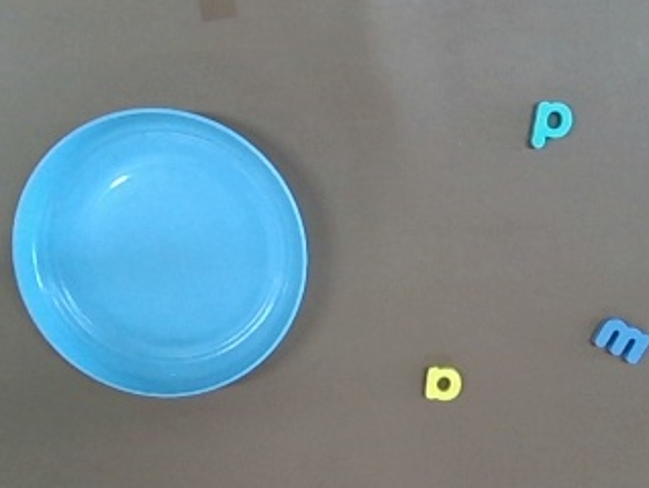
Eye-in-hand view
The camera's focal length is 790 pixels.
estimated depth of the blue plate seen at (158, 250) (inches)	21.7
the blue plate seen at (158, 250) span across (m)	0.197
